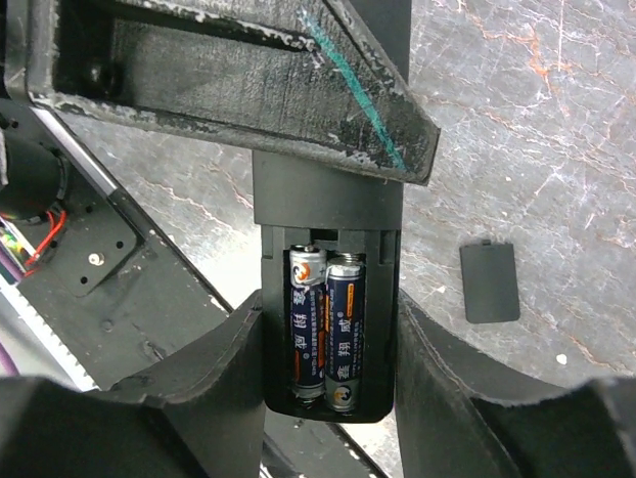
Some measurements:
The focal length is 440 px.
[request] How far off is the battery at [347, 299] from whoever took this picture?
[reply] 0.116 m
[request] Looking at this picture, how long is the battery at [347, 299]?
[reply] 0.044 m
